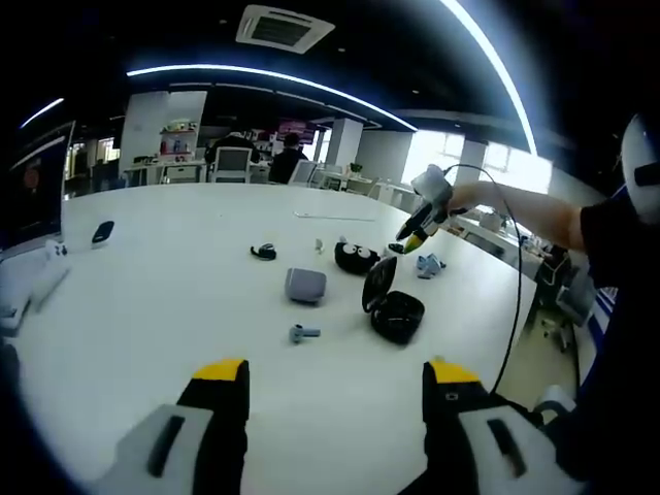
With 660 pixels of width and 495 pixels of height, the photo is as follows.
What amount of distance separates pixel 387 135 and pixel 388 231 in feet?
20.952

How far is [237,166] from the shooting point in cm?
226.6

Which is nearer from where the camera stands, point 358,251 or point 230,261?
point 230,261

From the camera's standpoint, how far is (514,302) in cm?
37.7

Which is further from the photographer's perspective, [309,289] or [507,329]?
[507,329]

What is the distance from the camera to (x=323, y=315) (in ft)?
0.791

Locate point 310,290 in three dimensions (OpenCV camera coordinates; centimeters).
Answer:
(-2.8, 3.3, 24.9)

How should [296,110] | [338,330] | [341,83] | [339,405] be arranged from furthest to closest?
[296,110]
[341,83]
[338,330]
[339,405]

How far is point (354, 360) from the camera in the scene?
0.621 ft

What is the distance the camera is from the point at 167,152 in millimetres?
2450

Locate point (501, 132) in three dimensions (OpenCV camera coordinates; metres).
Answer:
(3.500, -2.713, 2.948)

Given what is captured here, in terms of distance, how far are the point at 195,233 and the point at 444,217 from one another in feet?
1.686

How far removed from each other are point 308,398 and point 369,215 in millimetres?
749

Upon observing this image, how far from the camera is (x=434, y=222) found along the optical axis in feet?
1.401

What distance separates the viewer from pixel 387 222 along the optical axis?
770 millimetres

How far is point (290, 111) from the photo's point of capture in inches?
216.06

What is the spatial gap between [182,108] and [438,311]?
4347mm

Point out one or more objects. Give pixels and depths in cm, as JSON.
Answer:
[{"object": "closed case", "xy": [305, 286], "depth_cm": 24.8}, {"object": "table", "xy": [156, 309], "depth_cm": 17.1}]
